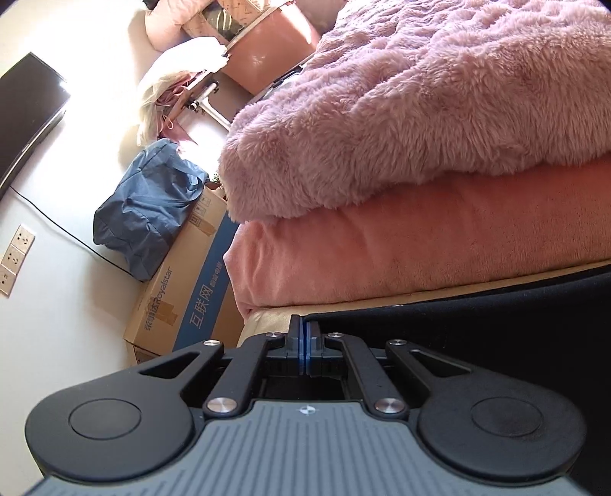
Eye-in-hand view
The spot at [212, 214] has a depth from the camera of 106 cm.
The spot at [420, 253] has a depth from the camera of 22 cm.
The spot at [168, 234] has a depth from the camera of 88 cm.
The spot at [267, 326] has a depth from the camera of 35 cm.
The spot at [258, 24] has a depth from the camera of 109 cm.
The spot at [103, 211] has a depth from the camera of 71 cm.
